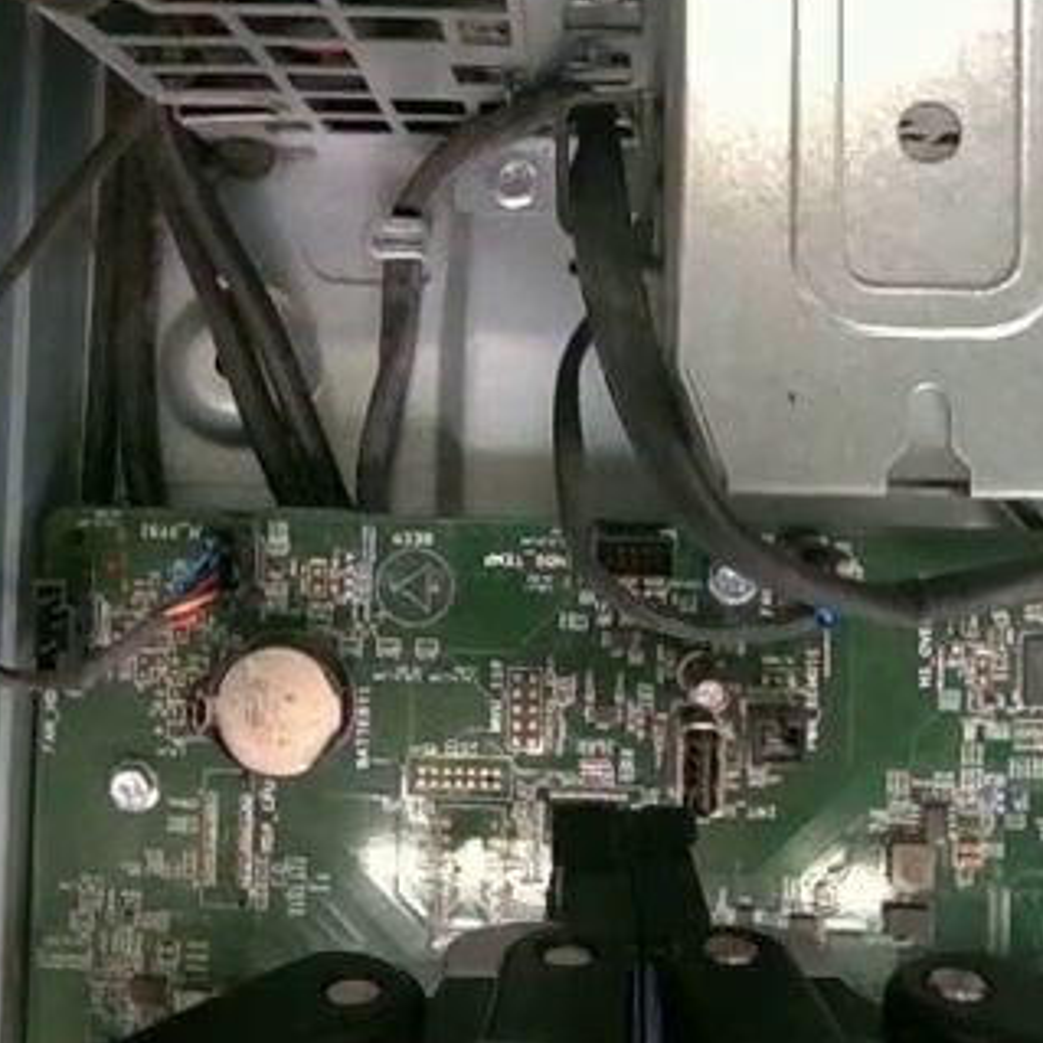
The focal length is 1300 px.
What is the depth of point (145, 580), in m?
0.21
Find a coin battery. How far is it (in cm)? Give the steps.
Position in the image: (276, 711)
Edge pixels: (229, 662), (322, 755)
Span in the image = sqrt((322 - 229)^2 + (755 - 662)^2) = 132 px
Actual span: about 2.0 cm
Depth = focal length * actual span / span in the image = 1300 * 2.0 / 132 = 19.7 cm
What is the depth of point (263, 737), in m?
0.20
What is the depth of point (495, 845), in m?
0.20
